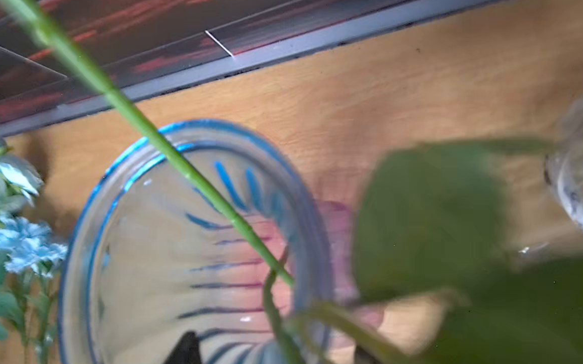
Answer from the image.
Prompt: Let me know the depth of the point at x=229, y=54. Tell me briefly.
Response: 38.9 cm from the camera.

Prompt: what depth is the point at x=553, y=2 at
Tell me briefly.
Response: 28.1 cm, roughly.

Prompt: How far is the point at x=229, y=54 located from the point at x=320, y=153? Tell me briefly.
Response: roughly 16.6 cm

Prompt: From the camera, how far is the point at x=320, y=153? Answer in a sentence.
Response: The depth is 32.8 cm.

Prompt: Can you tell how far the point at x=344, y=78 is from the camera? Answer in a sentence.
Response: It's roughly 33.4 cm from the lens.

